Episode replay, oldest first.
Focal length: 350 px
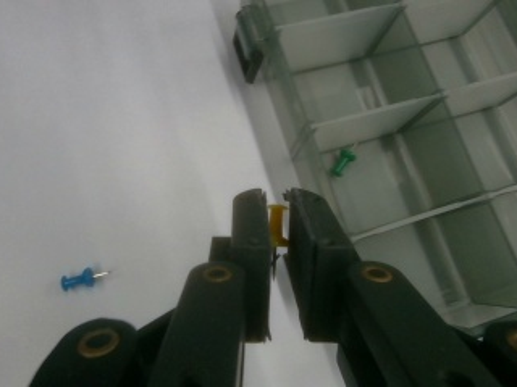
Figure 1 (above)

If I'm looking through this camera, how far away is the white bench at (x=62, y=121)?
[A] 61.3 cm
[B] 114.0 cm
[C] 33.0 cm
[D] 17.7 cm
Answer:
D
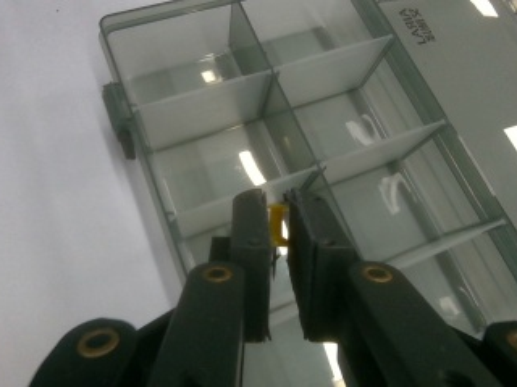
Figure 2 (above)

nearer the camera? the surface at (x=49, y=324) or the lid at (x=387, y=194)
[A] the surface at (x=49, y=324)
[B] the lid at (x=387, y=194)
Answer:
A
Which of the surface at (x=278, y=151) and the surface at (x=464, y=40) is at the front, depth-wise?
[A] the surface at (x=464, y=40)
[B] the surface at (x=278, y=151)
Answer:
B
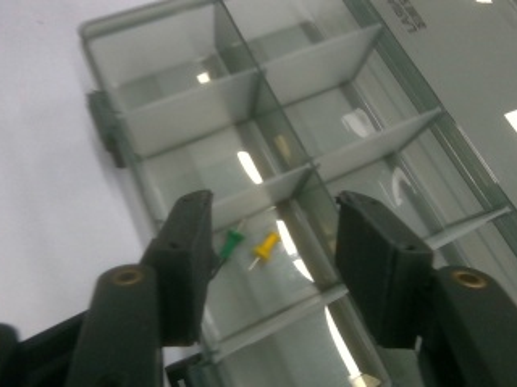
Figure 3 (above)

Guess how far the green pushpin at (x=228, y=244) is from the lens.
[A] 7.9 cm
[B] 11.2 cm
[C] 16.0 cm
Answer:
C
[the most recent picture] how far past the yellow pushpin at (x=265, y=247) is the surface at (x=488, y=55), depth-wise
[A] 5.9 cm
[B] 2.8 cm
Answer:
A
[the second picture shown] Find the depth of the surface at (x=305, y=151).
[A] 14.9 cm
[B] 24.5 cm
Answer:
A
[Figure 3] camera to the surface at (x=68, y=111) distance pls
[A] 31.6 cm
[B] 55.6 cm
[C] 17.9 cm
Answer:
C
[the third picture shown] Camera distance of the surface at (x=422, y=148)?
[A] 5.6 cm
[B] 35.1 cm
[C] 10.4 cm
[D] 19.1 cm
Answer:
D
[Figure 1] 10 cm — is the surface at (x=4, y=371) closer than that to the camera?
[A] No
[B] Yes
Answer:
A
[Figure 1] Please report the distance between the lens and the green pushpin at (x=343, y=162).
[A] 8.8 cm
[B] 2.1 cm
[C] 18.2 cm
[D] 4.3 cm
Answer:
C
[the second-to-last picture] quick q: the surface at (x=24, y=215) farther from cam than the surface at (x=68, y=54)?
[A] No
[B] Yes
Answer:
A
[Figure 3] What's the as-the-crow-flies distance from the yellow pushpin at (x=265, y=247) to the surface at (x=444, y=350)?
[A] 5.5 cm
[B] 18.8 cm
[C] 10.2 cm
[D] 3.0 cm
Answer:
C
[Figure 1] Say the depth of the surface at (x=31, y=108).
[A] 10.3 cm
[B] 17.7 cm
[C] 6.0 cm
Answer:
B
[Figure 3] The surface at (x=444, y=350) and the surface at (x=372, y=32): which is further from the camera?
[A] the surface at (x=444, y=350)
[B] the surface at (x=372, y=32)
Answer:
B
